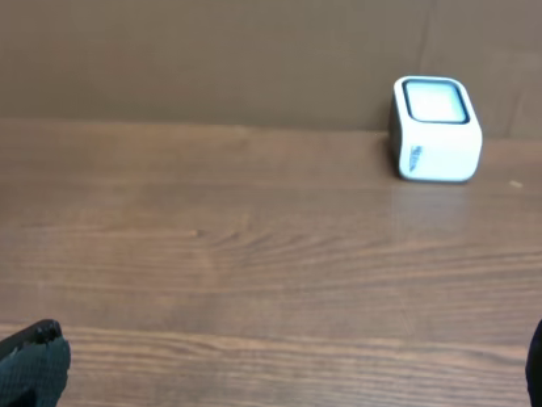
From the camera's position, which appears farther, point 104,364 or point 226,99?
point 226,99

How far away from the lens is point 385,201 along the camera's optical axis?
0.46 m

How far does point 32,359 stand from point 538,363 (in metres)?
0.10

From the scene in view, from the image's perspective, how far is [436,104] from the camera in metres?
0.50

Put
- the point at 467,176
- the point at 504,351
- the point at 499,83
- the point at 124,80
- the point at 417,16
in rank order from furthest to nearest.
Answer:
the point at 124,80
the point at 499,83
the point at 417,16
the point at 467,176
the point at 504,351

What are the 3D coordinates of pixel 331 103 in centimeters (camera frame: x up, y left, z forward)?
(14.6, -8.8, 61.4)

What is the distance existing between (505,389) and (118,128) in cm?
54.9

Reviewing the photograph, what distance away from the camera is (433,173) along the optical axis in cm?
48.8

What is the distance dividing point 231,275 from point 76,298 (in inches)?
4.84

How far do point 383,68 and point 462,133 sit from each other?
0.16 metres

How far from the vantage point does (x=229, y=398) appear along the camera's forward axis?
270 millimetres

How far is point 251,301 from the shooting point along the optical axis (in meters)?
0.34

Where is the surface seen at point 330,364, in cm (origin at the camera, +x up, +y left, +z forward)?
(-10.9, -4.0, 29.1)

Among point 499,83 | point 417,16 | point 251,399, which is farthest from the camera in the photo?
point 499,83

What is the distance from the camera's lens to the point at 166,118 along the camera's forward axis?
65.4cm

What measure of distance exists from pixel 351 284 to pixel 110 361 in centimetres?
19.1

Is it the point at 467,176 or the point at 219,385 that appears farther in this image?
the point at 467,176

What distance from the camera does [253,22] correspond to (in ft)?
1.85

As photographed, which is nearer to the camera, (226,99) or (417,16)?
(417,16)

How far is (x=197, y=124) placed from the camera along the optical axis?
0.62m

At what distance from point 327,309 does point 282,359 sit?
0.06 m

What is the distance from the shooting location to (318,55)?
0.58 m

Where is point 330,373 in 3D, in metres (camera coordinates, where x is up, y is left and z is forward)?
(-0.113, -0.039, 0.286)
